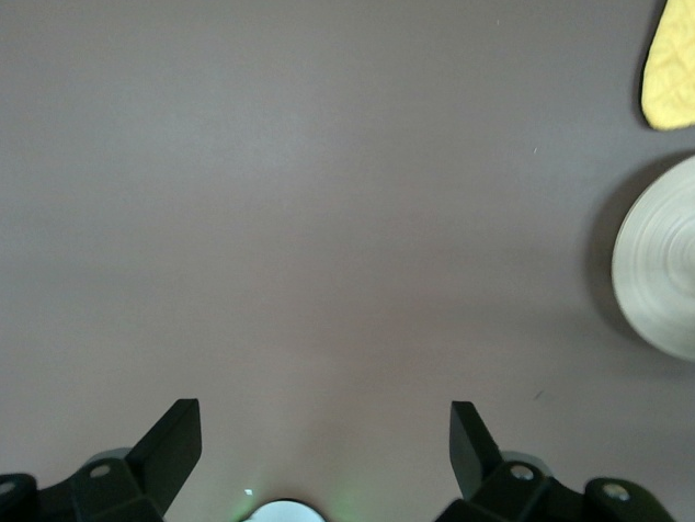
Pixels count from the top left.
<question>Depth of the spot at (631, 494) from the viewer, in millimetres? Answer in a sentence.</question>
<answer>Measured from the camera, the spot at (631, 494) is 96 mm away.</answer>
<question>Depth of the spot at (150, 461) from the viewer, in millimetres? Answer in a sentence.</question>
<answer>Measured from the camera, the spot at (150, 461) is 116 mm away.</answer>
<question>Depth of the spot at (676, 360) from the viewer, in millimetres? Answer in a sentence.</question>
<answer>Measured from the camera, the spot at (676, 360) is 636 mm away.</answer>
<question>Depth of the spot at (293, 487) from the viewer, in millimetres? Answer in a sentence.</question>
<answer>Measured from the camera, the spot at (293, 487) is 726 mm away.</answer>
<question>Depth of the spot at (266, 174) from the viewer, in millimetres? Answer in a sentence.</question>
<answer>Measured from the camera, the spot at (266, 174) is 638 mm away.</answer>
